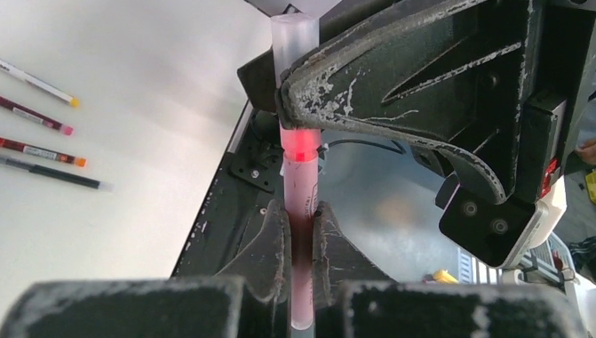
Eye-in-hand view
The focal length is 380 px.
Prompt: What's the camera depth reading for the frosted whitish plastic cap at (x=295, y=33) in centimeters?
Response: Depth: 9.8 cm.

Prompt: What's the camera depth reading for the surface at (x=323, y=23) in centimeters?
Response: Depth: 11.3 cm.

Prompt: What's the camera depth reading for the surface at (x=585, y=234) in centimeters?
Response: Depth: 277.8 cm.

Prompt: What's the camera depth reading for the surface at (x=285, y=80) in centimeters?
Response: Depth: 9.6 cm.

